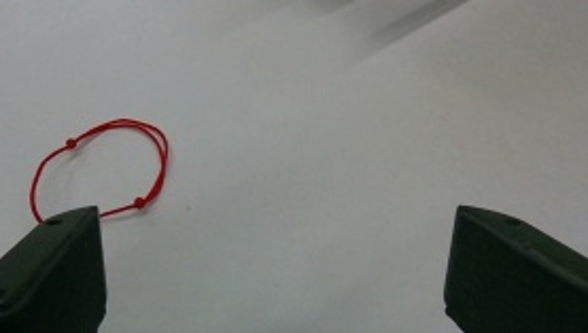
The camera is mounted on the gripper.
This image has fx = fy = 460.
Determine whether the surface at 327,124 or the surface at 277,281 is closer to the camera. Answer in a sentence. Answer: It's the surface at 277,281.
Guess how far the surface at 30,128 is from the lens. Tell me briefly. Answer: About 7.8 inches.
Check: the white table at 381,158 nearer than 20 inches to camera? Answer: yes
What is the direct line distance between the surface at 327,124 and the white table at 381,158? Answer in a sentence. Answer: The distance is about 1.1 inches.
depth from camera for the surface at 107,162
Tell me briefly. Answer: About 7.4 inches from the camera.
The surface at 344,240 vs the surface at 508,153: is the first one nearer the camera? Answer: yes
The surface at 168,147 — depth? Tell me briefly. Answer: Around 7.7 inches.
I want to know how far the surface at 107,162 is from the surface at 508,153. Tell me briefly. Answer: Around 6.7 inches, point to point.
